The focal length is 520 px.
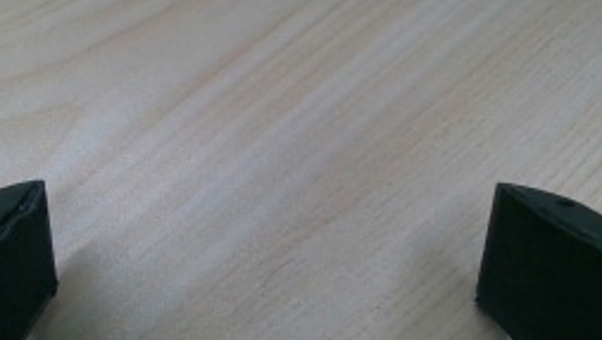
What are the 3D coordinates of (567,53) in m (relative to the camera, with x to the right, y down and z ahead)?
(0.066, -0.029, 0.142)

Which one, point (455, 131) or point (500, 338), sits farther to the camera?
point (455, 131)

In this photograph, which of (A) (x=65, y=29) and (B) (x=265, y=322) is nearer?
(B) (x=265, y=322)

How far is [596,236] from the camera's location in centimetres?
7.4

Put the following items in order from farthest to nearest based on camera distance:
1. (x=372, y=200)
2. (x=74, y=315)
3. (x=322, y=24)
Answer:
(x=322, y=24) → (x=372, y=200) → (x=74, y=315)

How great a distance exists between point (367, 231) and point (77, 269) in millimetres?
60

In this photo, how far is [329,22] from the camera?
138 mm

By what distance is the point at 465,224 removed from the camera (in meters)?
0.115

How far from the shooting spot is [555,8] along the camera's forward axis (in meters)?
0.150

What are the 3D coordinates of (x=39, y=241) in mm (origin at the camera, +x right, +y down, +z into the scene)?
(-42, 11, 78)

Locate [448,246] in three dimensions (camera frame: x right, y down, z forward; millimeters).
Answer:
(30, 16, 112)

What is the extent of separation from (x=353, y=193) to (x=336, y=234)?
1.0cm

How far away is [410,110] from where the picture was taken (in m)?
0.127

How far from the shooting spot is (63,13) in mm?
129

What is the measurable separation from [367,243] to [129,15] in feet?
0.275

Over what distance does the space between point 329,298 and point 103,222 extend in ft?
0.160

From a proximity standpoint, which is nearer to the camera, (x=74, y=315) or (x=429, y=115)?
(x=74, y=315)

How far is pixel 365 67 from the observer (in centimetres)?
13.2

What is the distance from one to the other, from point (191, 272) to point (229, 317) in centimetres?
1.2

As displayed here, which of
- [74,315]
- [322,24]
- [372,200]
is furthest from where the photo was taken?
[322,24]

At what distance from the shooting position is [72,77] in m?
0.120

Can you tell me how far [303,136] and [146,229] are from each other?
1.63 inches

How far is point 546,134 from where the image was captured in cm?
12.9
